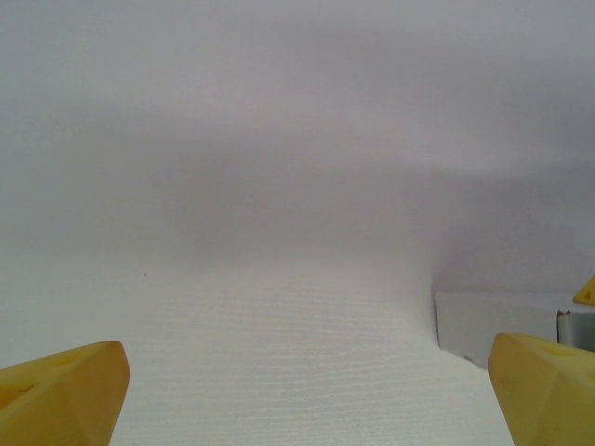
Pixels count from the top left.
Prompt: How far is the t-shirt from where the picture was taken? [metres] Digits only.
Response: Can't see any t-shirt.

